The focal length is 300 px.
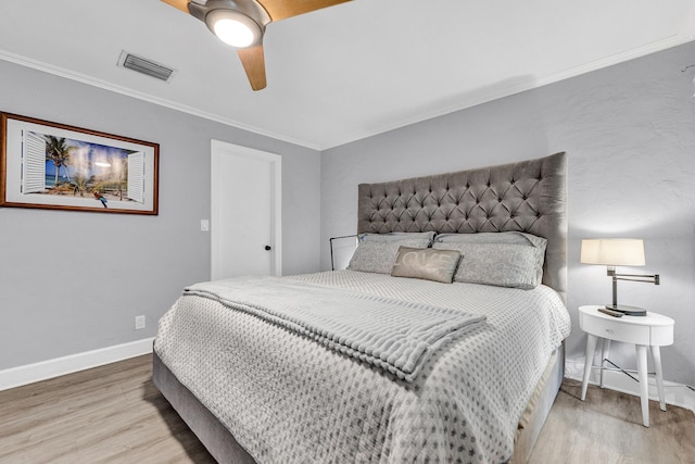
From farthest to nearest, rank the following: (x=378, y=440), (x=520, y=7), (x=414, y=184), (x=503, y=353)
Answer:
1. (x=414, y=184)
2. (x=520, y=7)
3. (x=503, y=353)
4. (x=378, y=440)

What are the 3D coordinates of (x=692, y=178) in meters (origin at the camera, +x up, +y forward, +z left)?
(0.32, 1.80, -2.06)

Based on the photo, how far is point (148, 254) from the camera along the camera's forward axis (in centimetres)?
267

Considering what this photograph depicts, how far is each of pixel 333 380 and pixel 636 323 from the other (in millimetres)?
1795

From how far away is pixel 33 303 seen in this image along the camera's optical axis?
215cm

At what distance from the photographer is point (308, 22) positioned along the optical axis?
173 centimetres

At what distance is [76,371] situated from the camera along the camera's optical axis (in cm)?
229

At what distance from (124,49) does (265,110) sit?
1.18m

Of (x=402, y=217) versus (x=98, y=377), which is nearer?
(x=98, y=377)

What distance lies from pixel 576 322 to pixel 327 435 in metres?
2.18

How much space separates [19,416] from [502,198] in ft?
11.4

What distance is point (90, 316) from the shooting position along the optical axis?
2.38m

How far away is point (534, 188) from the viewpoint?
229cm

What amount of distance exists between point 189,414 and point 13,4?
233 cm

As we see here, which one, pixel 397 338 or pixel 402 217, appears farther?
pixel 402 217

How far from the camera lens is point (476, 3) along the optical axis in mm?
1603

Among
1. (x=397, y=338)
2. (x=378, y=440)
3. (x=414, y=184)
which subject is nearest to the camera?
(x=378, y=440)

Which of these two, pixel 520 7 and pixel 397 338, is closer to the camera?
pixel 397 338

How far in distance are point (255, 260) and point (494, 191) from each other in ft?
8.51

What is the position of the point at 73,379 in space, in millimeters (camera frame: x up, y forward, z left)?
(-1058, 2160, 1964)

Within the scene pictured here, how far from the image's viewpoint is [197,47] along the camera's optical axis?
77.3 inches

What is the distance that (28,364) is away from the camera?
212 cm

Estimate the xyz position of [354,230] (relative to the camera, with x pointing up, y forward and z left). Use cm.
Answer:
(1, 365, -9)
